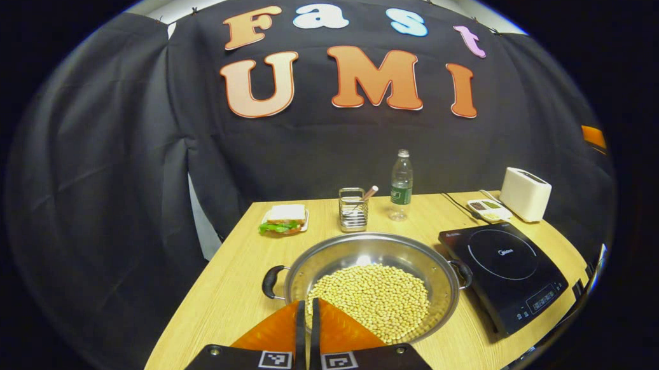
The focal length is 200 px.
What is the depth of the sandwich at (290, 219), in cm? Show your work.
True size ~ 11.2 cm
Edge pixels: (265, 219), (306, 219)
Apparent size = 306 - 265 = 41 px
Distance from the camera = focal length * true size / apparent size = 200 * 11.2 / 41 = 54.6 cm
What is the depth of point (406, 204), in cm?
54.4
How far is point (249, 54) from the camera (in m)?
0.567
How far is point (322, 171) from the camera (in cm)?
82.6
